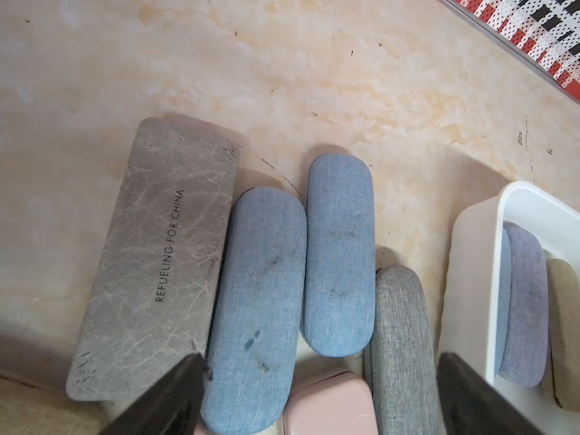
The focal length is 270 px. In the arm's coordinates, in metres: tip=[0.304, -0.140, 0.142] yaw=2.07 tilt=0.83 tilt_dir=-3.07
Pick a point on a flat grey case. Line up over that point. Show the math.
Flat grey case: at (164, 260)
Going straight down, the gripper lands at: (258, 333)
Gap right in the picture ≈ -0.060 m
Gap up in the picture ≈ 0.042 m
Picture right, in the arm's axes = (cos(yaw), sin(yaw)) = (cos(2.07), sin(2.07)) = (-0.479, 0.878)
Picture up, in the arm's axes = (-sin(yaw), cos(yaw)) = (-0.878, -0.479)
Move = gap right × picture right + gap up × picture up = -0.060 × (-0.479, 0.878) + 0.042 × (-0.878, -0.479) = (-0.008, -0.073) m
Target = tip + move = (0.304, -0.140) + (-0.008, -0.073) = (0.296, -0.213) m
Distance to move = √((-0.008)² + (-0.073)²) = 0.073 m
Lined up before moving (within 0.02 m)? 0.073 ≥ 0.02, so no
